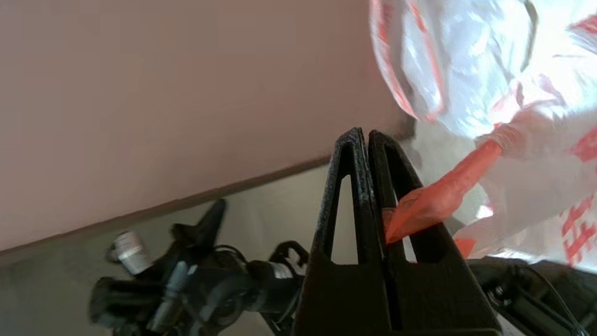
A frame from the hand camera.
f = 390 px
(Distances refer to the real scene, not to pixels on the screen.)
Between the spot at [140, 136] and the spot at [419, 63], how far is it? -> 51.5 centimetres
With the spot at [140, 136] as zero, what's the depth of the spot at [365, 84]? -> 18.3 centimetres
What's the distance from my viewpoint to the spot at [519, 319]? -> 58.1 centimetres
Which one is closer to the lens, the spot at [206, 263] or the spot at [419, 63], in this image? -> The spot at [206, 263]
Let me know whether the spot at [211, 217] is farther from the camera than 100 centimetres. Return a boolean. -> False
What is the distance between the camera and the spot at [348, 65]? -> 78.3 centimetres
What is the true 3D distance from the spot at [348, 65] to the spot at [365, 84]? -> 7.0 centimetres
